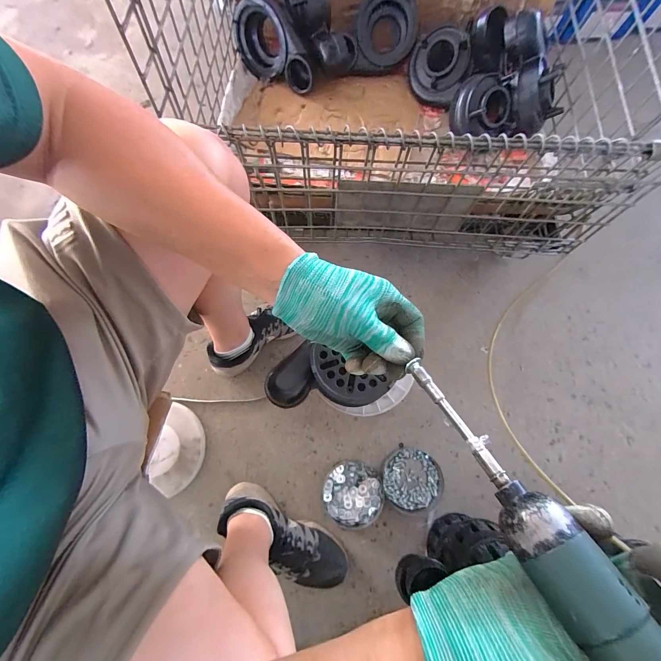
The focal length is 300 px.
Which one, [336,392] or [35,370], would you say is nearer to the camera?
[35,370]

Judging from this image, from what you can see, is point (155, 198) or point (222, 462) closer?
point (155, 198)

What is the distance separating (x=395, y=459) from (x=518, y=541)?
54.3cm

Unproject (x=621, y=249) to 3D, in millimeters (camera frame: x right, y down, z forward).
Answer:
(752, -210, 774)

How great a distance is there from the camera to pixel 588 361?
73.5 centimetres

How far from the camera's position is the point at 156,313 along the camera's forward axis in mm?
379

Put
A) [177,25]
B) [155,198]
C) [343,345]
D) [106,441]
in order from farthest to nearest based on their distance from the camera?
[177,25] → [106,441] → [343,345] → [155,198]

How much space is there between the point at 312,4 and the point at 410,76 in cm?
25.8

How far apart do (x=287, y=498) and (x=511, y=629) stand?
1.974 ft

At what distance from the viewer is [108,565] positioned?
0.988ft

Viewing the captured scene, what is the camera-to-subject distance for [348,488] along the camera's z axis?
663 millimetres

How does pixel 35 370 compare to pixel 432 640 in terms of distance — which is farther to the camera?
pixel 35 370

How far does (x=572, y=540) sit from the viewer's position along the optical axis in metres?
0.161

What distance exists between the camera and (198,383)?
732 millimetres

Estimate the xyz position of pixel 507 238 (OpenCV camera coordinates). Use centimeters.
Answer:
(36.4, -18.9, 61.6)

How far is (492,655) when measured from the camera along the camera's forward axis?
0.142 meters

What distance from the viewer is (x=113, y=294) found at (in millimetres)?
340

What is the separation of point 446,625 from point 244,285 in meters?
0.272

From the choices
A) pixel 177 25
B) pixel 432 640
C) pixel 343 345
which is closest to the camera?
pixel 432 640

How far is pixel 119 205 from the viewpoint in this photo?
0.255 meters

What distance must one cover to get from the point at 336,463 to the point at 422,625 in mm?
524

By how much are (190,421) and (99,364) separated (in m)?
0.390

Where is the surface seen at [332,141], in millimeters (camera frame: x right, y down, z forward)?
(3, -269, 426)
